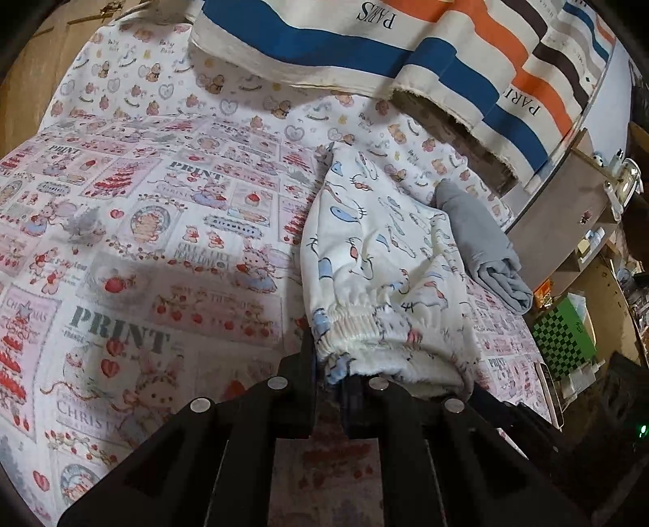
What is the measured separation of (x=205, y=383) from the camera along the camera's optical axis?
0.094 metres

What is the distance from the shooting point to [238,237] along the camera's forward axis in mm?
167

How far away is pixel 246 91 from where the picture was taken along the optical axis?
0.324m

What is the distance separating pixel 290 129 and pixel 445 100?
0.925 feet

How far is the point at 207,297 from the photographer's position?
0.407 ft

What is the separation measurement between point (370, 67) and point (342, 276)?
0.378 m

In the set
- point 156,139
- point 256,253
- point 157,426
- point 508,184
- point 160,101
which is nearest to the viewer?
point 157,426

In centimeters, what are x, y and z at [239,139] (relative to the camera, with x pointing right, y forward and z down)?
(-11.4, 29.4, -17.8)

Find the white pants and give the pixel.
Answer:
(377, 264)

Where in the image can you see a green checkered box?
(564, 337)

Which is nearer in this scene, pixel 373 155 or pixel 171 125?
pixel 171 125

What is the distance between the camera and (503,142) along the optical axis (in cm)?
38.7

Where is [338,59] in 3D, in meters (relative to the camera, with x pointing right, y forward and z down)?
(0.025, 0.284, -0.327)

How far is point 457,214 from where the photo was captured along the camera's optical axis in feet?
1.414

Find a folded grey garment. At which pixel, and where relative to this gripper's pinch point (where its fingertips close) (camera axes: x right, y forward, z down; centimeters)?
[483,247], offset (27.4, 23.1, -7.3)

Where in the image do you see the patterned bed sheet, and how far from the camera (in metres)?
[142, 243], 0.121 metres

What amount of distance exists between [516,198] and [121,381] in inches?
33.90

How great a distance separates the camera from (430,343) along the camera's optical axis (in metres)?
0.125

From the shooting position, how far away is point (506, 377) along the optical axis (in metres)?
0.224

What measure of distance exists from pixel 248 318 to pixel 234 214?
9.1 cm
